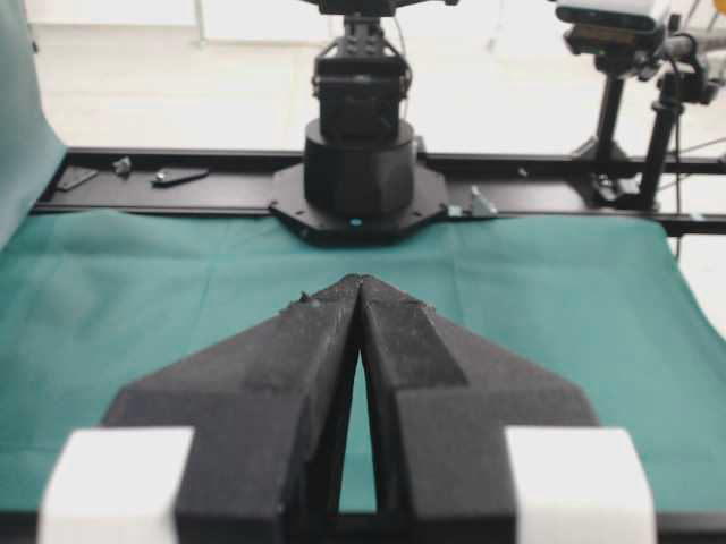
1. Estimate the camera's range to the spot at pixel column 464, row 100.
It's roughly 280.7 cm from the lens.
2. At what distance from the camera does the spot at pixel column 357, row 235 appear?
I'd estimate 66.8 cm.
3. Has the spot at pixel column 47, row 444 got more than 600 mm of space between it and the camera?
no
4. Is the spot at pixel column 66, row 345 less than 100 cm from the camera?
yes
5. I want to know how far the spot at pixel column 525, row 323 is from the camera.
Approximately 58.2 cm.
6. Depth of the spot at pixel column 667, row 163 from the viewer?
About 82.5 cm.
